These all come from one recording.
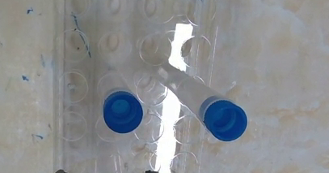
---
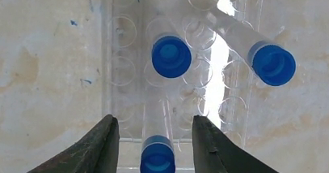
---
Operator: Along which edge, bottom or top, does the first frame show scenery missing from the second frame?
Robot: Top.
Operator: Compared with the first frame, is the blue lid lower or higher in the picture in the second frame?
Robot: Higher.
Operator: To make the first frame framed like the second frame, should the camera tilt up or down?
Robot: Down.
